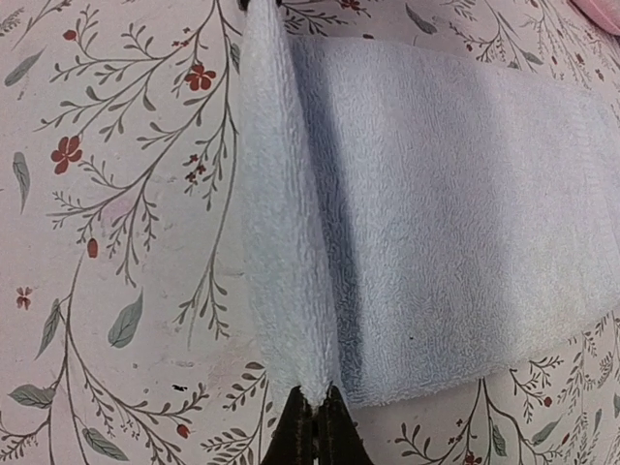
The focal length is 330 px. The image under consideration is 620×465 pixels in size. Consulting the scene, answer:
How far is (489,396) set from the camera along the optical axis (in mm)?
146

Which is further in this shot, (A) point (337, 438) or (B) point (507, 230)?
(B) point (507, 230)

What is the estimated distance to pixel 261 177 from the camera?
0.116 meters

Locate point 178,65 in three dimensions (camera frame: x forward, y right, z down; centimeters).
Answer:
(13.9, -6.5, -8.1)

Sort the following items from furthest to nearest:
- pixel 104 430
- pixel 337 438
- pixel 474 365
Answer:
1. pixel 474 365
2. pixel 104 430
3. pixel 337 438

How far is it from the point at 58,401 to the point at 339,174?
165mm

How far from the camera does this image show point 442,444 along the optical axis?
137 mm

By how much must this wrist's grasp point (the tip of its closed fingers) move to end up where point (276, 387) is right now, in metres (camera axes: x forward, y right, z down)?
(0.023, -0.015, 0.008)

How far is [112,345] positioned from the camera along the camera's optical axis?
0.115 metres

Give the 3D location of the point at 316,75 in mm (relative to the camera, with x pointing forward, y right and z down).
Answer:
(149, 2, -76)

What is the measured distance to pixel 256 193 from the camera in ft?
0.386

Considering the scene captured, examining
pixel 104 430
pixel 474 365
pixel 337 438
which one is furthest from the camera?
pixel 474 365

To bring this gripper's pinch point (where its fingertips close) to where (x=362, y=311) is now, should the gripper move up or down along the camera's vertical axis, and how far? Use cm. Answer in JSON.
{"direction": "up", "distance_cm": 2.0}

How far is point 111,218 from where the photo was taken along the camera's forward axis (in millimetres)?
123

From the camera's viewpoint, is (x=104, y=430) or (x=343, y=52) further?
(x=343, y=52)

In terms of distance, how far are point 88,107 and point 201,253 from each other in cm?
9.3

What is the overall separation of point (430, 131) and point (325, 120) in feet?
0.174

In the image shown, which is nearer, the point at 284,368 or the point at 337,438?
the point at 337,438

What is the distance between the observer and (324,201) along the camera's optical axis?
0.137 meters

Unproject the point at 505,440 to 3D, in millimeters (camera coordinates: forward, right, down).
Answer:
(144, 114, 124)

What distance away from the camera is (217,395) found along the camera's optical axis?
4.76 inches

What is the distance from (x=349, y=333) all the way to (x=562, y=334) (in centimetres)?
13.6

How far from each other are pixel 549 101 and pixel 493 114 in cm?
7.1

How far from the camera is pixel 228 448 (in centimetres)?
11.8

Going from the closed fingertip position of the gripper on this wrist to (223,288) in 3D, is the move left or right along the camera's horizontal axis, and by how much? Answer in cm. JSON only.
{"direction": "left", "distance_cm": 3.7}

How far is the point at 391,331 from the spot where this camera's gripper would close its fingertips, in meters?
0.050

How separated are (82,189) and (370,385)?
5.93 inches
